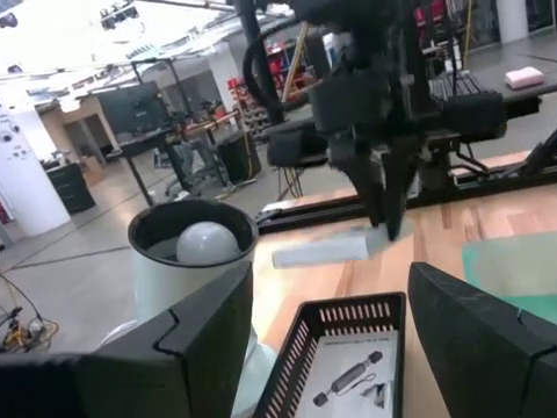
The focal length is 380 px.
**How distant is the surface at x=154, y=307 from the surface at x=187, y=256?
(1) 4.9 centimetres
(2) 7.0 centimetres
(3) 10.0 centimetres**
(1) 4.9 centimetres

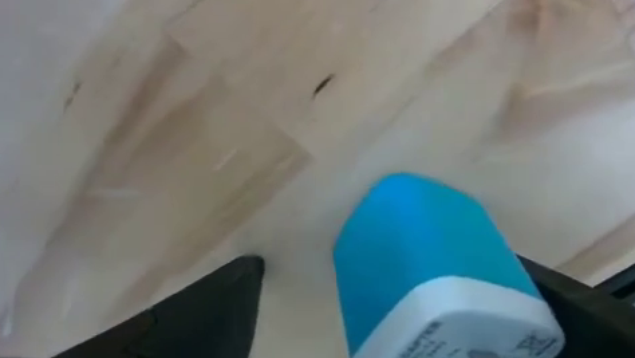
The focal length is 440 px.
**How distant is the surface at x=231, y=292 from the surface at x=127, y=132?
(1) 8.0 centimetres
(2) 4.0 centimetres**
(2) 4.0 centimetres

